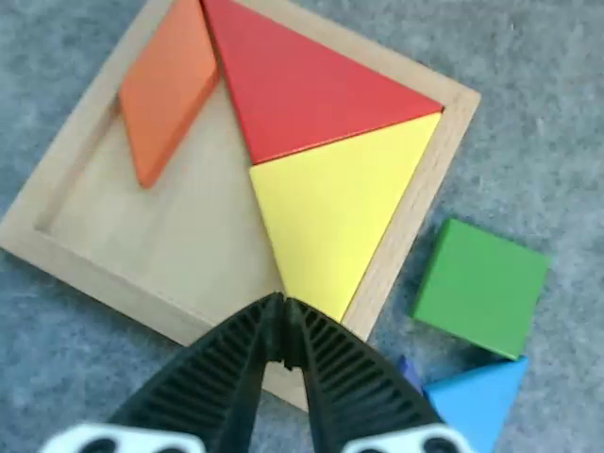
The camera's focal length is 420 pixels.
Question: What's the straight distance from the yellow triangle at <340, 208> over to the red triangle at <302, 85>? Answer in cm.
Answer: 4.5

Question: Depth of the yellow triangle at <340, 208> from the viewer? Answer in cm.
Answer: 14.0

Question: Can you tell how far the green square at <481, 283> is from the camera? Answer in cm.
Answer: 13.8

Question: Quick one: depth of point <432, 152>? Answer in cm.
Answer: 14.5

